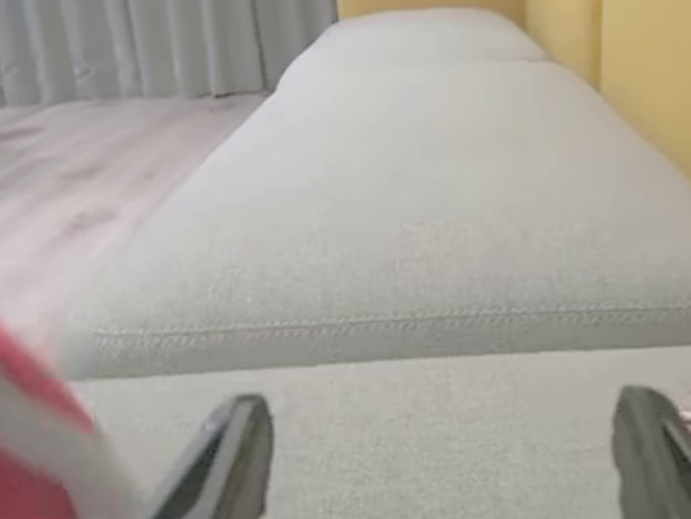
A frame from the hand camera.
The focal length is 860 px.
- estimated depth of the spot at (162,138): 297 cm.
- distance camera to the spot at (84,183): 248 cm.
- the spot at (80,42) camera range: 383 cm.
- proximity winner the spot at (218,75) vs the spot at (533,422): The spot at (533,422).
